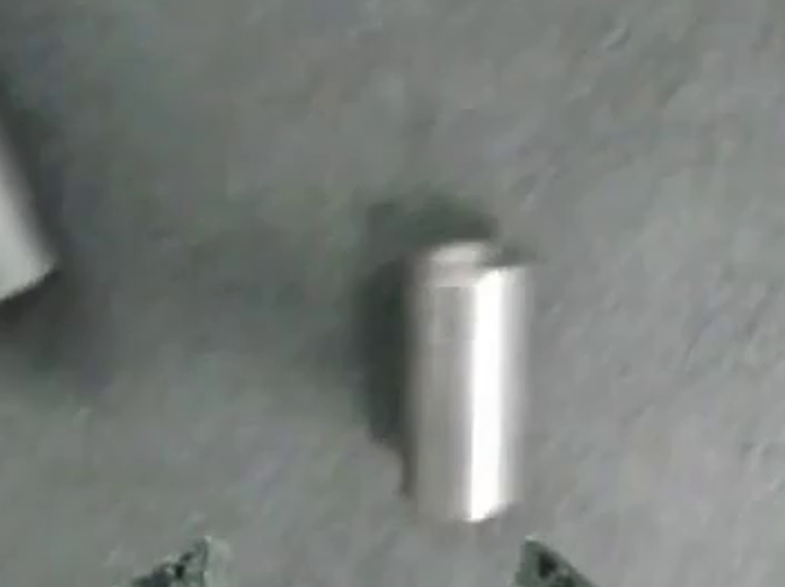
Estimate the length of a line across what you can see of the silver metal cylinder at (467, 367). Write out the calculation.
Actual size ≈ 3.9 cm
Endpoints: (463, 521), (471, 241)
Size in the image = √((471 − 463)² + (521 − 241)²) = 280 px
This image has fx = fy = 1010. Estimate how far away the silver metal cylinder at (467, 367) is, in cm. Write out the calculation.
Distance = focal length × actual size ÷ size in the image = 1010 × 3.9 ÷ 280 = 14.1 cm
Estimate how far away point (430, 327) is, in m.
0.136
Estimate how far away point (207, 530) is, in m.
0.159
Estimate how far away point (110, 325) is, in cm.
14.8
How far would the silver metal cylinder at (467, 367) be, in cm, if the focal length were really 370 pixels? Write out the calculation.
Distance = focal length × actual size ÷ size in the image = 370 × 3.9 ÷ 280 = 5.2 cm
